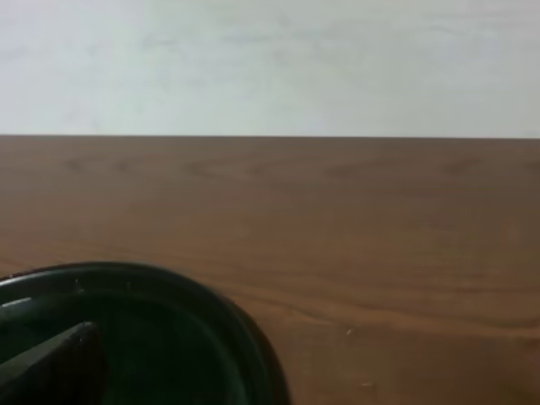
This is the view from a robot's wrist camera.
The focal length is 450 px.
### how far away is the spot at pixel [310, 245] from the camera in this shot
Use centimeters. Round it. Say it as you would aloud.
forty-two centimetres

### how far away is the spot at pixel [108, 281] from the camera in this shot
Use centimeters. Round it. Say it as you would aloud.
forty centimetres

### how far away is the spot at pixel [11, 351] from the camera in this shot
Use centimeters. Round it. Say it as you would aloud.
thirty-six centimetres

